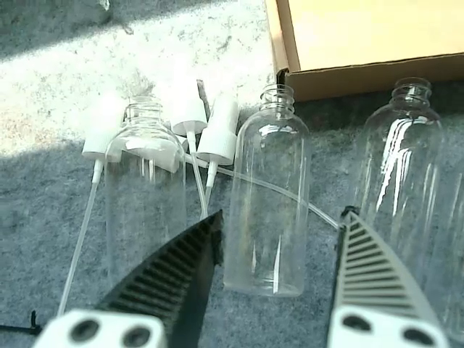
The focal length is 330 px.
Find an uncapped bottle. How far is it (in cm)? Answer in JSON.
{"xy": [267, 167], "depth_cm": 20.5}
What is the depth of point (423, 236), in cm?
18.5
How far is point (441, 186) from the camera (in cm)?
18.9
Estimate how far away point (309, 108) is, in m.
0.21
